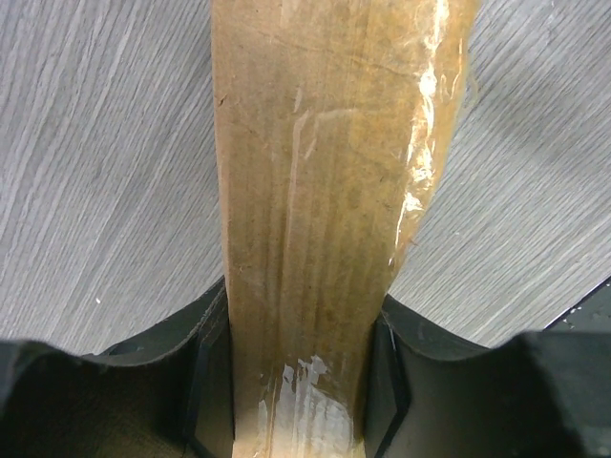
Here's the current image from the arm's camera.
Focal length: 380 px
Between pixel (293, 391) and pixel (527, 121), the nearer to the camera turns out to be pixel (293, 391).
How much farther pixel (466, 218) is than pixel (277, 69) from the camera: 11.2cm.
Along the camera's viewing axis, pixel (168, 217) is 19.3cm out.
Pixel (359, 322) is at a depth of 9.6cm.
Pixel (243, 152) and pixel (466, 218) sit about 14.0cm from each other.
distance from pixel (359, 322) to pixel (527, 121) is roughly 13.3cm
